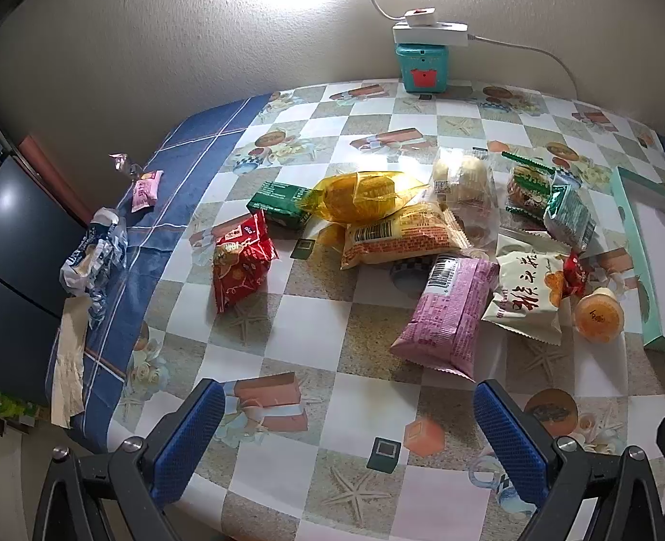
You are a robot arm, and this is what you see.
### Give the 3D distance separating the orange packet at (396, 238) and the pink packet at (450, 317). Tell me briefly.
Just about 7.8 cm.

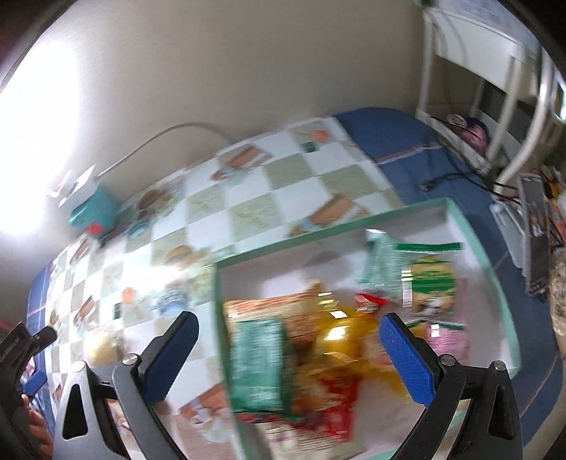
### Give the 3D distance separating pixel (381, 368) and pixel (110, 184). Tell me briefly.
Just about 52.0 cm.

